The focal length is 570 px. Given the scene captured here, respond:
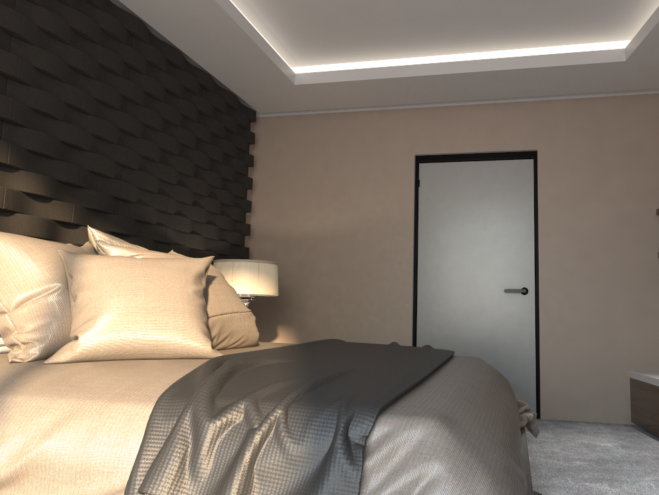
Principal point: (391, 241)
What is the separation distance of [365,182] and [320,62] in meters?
1.03

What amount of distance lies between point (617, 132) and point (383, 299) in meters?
2.27

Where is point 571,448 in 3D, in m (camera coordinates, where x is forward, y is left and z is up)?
(3.37, -1.07, -1.23)

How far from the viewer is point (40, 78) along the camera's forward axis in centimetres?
271

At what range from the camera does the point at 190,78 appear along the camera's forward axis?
393 cm

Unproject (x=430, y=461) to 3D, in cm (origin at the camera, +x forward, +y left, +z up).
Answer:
(116, -8, -45)

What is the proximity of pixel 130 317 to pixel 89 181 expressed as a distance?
156 centimetres

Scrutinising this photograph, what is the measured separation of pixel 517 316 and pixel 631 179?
1.37 m

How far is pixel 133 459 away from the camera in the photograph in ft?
4.27

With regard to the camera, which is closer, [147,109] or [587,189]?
[147,109]

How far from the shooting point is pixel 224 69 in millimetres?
4116

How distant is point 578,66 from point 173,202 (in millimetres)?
2911

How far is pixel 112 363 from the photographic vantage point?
68.6 inches

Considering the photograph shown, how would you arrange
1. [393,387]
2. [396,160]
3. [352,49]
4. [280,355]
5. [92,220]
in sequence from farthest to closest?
[396,160] > [352,49] > [92,220] > [280,355] > [393,387]

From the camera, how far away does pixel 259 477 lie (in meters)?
1.21

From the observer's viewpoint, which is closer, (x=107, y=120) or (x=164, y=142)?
(x=107, y=120)

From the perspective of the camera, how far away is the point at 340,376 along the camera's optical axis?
1501mm

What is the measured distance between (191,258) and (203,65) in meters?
2.41

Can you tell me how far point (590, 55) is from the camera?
390 cm

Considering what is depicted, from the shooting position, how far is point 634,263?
427 centimetres

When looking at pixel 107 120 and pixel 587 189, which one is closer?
pixel 107 120

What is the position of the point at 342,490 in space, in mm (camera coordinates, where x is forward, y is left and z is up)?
(1154, 102, -507)

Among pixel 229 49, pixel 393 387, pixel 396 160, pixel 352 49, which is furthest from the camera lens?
pixel 396 160
